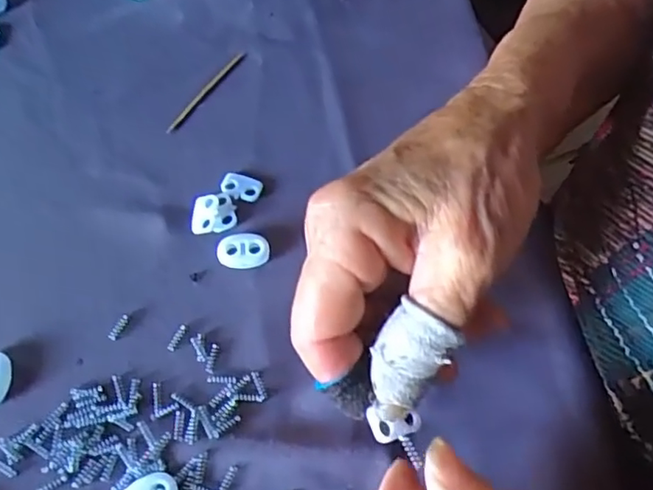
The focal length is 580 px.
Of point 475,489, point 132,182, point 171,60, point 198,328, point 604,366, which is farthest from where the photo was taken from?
point 171,60

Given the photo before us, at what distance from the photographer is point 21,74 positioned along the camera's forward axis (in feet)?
0.97

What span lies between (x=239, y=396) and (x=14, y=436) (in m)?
0.09

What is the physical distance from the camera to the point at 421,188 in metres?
0.18

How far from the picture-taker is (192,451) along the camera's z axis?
224 mm

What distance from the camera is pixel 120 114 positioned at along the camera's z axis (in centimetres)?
28.8

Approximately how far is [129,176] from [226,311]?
83 mm

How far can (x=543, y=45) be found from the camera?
216 millimetres

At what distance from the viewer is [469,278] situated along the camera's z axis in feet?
0.57

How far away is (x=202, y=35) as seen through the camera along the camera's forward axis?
12.07 inches

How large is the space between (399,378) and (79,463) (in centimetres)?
13.3

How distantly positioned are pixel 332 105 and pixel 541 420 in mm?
177

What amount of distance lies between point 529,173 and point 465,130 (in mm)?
25

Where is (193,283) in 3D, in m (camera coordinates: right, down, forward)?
(-0.059, 0.017, 0.256)

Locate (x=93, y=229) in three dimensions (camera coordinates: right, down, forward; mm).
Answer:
(-107, -7, 267)

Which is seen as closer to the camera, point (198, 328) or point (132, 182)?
point (198, 328)

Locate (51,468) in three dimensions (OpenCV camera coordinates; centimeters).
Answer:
(-10.6, 8.6, 22.3)

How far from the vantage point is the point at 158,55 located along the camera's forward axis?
0.993 ft

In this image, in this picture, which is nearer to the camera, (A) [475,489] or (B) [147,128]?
(A) [475,489]

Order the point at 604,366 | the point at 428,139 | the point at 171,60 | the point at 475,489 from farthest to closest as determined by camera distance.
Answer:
1. the point at 171,60
2. the point at 604,366
3. the point at 428,139
4. the point at 475,489

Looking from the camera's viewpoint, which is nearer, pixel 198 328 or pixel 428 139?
pixel 428 139

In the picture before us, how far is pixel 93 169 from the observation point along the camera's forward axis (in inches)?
10.90

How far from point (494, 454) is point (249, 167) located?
0.548 feet
